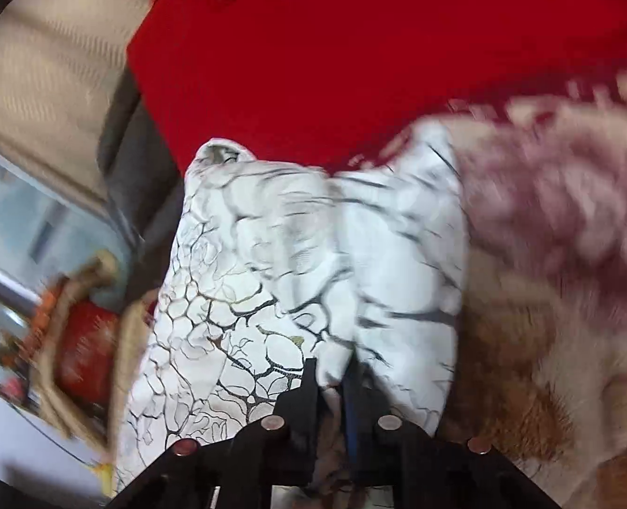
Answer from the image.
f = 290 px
Q: In this picture, how far from the camera is the spot at pixel (x=331, y=126)?
Options: 40.1 centimeters | 27.8 centimeters
A: 27.8 centimeters
Q: Depth to the spot at pixel (x=244, y=116), please.
Options: 31.3 centimeters | 50.0 centimeters
A: 31.3 centimeters
Q: The spot at pixel (x=94, y=402) nearer to the lens than the spot at pixel (x=138, y=485)?
Options: No | Yes
A: No
Q: Which of the spot at pixel (x=383, y=69) and the spot at pixel (x=193, y=63) is at the greater distance from the camera?
Options: the spot at pixel (x=383, y=69) | the spot at pixel (x=193, y=63)
A: the spot at pixel (x=193, y=63)
Q: Depth of the spot at pixel (x=207, y=78) from the viewer?
Options: 31.3 centimeters | 66.2 centimeters | 14.8 centimeters | 140.0 centimeters
A: 31.3 centimeters
Q: I need the actual distance from the spot at pixel (x=193, y=63) to the spot at pixel (x=244, y=116), not the on-screen one.
Options: 6.7 centimeters | 3.4 centimeters | 1.7 centimeters | 13.3 centimeters
A: 13.3 centimeters
Q: Taking depth into account, what's the distance between the spot at pixel (x=94, y=402) and the spot at pixel (x=331, y=126)?
Options: 85.3 centimeters | 40.9 centimeters
A: 85.3 centimeters
